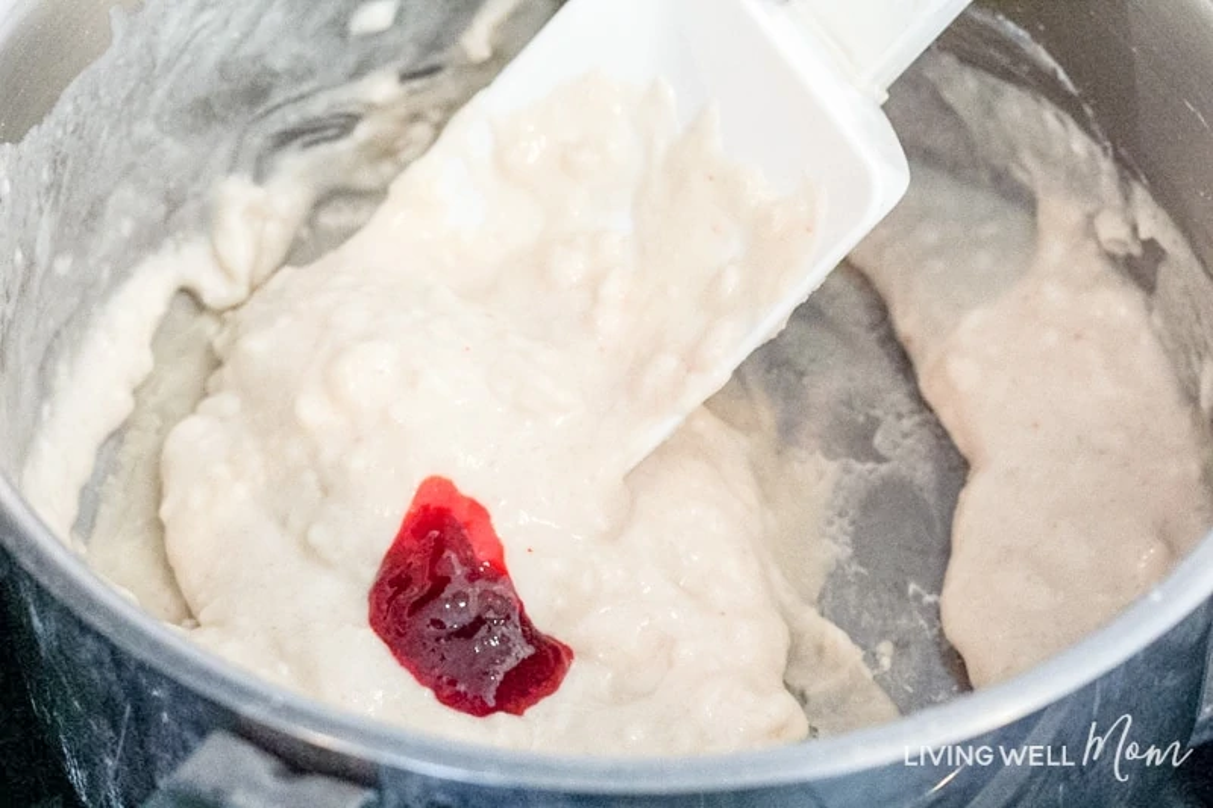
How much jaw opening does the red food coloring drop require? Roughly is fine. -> Roughly 21 millimeters.
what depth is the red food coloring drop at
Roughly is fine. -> Depth: 293 millimeters.
